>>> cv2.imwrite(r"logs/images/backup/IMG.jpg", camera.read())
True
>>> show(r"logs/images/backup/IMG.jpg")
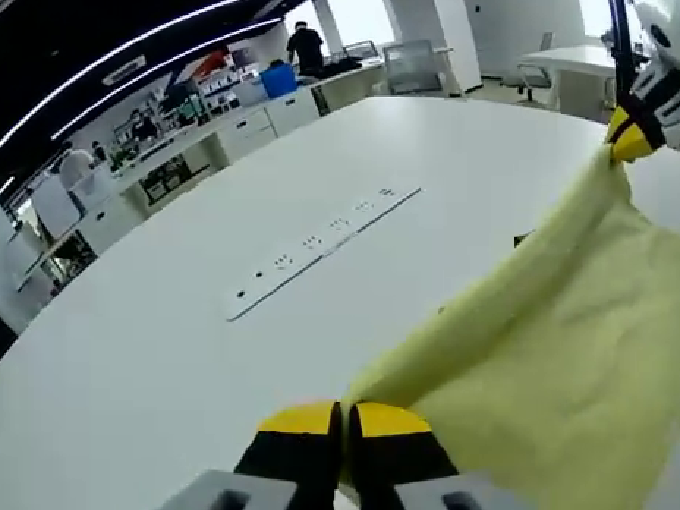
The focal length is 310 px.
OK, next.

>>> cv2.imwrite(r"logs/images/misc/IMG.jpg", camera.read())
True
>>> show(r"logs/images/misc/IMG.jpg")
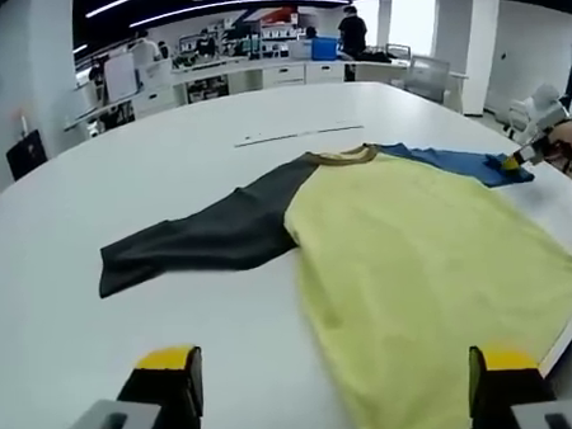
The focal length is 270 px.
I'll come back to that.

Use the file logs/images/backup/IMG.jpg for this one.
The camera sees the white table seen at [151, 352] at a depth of 0.30 meters.
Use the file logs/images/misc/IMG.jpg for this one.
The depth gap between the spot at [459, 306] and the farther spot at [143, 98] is 1.69 meters.
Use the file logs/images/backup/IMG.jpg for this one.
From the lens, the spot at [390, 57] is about 2.41 meters away.
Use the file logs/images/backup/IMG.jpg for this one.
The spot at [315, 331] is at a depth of 0.26 meters.
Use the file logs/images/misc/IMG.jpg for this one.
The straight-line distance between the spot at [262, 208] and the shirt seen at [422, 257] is 0.20 meters.
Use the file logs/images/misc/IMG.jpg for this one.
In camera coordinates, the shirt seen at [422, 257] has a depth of 0.25 meters.
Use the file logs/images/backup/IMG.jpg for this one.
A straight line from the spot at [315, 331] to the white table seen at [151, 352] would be 0.21 meters long.
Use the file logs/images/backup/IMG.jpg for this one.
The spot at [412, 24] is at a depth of 3.37 meters.
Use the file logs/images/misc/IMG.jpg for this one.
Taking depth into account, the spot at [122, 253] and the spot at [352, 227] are 0.28 meters apart.
